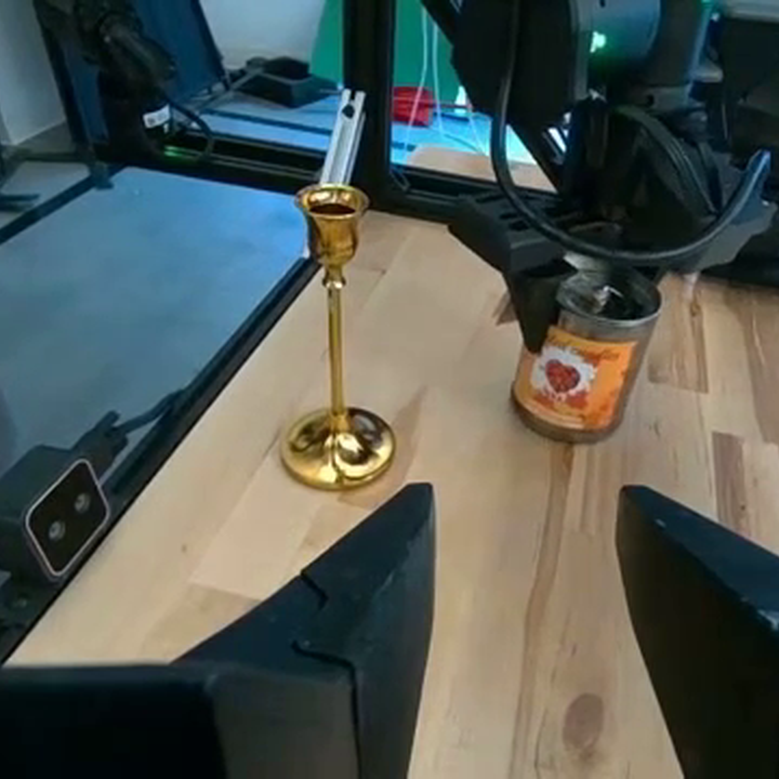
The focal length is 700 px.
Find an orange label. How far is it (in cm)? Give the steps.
Location: (572, 377)
Edge pixels: (518, 369), (622, 389)
Span in the image = sqrt((622 - 518)**2 + (389 - 369)**2) = 106 px
Real span ~ 6.5 cm
Depth = focal length * real span / span in the image = 700 * 6.5 / 106 = 42.9 cm
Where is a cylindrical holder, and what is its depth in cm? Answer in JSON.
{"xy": [340, 440], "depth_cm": 40.8}
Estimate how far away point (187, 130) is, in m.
0.712
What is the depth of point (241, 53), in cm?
323.7
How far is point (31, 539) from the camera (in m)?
0.303
